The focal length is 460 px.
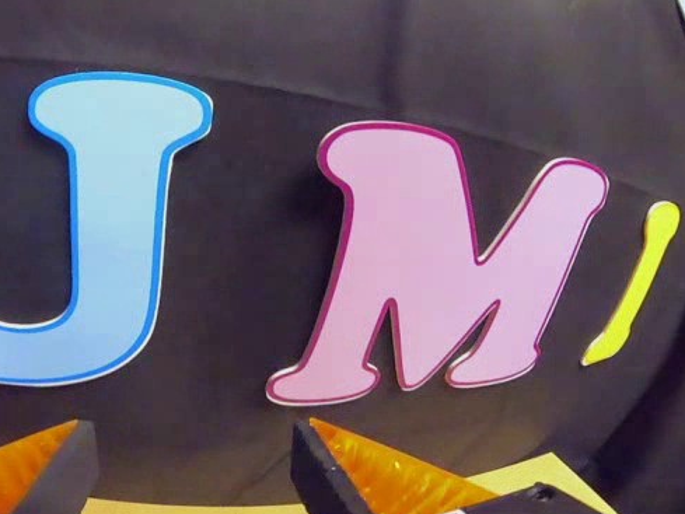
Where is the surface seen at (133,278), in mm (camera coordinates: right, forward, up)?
(-157, 314, -20)

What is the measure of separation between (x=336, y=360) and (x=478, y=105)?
29.3 centimetres

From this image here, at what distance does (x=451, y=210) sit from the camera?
392 mm

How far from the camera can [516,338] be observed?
50.5cm

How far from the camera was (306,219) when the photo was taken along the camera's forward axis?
35.1cm

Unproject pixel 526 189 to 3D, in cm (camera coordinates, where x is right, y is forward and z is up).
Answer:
(18.8, 42.0, 6.9)

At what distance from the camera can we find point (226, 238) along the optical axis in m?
0.335

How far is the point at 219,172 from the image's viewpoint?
311mm

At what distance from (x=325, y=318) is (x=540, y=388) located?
1.324ft

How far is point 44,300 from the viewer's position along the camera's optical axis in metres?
0.295

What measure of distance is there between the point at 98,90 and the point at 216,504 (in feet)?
1.936

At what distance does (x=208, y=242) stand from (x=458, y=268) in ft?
0.774

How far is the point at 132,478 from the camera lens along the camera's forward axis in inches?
17.26

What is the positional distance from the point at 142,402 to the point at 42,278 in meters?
0.174

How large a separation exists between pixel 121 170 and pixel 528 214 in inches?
14.89

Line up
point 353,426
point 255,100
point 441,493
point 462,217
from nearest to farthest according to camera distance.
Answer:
point 441,493 → point 255,100 → point 462,217 → point 353,426

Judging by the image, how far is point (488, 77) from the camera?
1.186ft

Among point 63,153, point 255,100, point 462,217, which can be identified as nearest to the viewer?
point 63,153

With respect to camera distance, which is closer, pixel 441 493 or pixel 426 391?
pixel 441 493

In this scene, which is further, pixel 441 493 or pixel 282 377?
pixel 282 377

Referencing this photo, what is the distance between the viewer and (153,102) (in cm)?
26.7

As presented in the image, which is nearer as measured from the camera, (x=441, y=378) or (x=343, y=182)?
(x=343, y=182)

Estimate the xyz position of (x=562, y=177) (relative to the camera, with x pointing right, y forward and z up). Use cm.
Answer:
(24.0, 43.0, 8.6)
